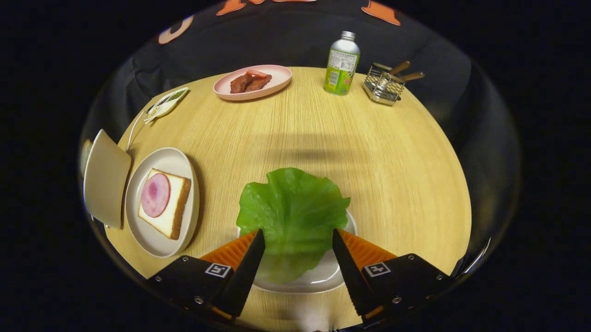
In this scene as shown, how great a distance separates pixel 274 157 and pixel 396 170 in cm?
20.1

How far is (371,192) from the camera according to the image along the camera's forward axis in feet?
0.65

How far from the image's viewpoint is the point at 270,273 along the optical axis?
0.403ft

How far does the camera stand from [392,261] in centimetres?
6.5

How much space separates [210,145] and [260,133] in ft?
0.31

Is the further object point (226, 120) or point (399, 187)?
point (226, 120)

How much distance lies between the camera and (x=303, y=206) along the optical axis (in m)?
0.15

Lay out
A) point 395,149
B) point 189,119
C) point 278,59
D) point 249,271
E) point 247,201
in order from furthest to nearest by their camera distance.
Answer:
point 278,59 > point 189,119 > point 395,149 > point 247,201 > point 249,271

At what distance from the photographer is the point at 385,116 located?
0.28m

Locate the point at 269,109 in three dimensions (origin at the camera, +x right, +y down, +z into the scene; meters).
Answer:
(-0.060, -0.143, 0.276)

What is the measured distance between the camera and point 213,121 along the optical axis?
0.857 ft

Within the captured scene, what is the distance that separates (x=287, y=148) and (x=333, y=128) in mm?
93

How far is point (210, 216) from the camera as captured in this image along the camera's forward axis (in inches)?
6.95

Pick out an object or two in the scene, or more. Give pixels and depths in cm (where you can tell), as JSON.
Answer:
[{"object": "green-labelled bottle", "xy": [341, 64], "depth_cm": 22.7}, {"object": "small white plate", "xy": [323, 276], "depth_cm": 13.8}, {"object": "wire holder", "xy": [383, 85]}, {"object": "green lettuce leaf", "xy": [291, 212], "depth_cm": 14.7}, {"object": "beige box-like appliance", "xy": [106, 180]}, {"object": "pink plate", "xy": [273, 85]}]

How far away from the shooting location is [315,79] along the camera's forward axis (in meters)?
0.35

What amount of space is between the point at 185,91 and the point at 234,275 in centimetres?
57.3

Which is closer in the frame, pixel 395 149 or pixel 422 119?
pixel 395 149

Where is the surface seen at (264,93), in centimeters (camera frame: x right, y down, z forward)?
(-7.5, -19.2, 27.7)
